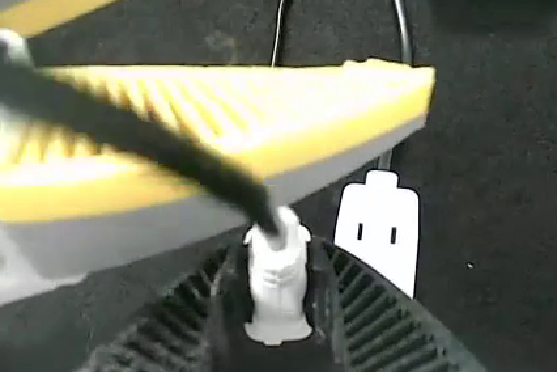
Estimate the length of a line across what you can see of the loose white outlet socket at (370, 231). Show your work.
Real size ≈ 3.0 cm
Endpoints: (335, 228), (418, 235)
Size in pixels = sqrt((418 - 335)^2 + (235 - 228)^2) = 83 px
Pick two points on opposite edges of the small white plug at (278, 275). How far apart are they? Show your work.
Real size ≈ 1.2 cm
Endpoints: (249, 276), (307, 275)
Size in pixels = sqrt((307 - 249)^2 + (276 - 275)^2) = 58 px
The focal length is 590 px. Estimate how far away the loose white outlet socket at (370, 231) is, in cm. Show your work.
Depth = focal length * real size / size in pixels = 590 * 3.0 / 83 = 21.3 cm
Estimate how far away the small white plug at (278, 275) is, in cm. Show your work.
Depth = focal length * real size / size in pixels = 590 * 1.2 / 58 = 12.2 cm
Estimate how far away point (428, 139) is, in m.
0.242
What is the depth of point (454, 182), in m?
0.235
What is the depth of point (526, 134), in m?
0.240
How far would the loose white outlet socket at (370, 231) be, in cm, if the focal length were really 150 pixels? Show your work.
Depth = focal length * real size / size in pixels = 150 * 3.0 / 83 = 5.4 cm
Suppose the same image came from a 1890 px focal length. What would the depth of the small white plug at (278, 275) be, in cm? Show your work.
Depth = focal length * real size / size in pixels = 1890 * 1.2 / 58 = 39.1 cm
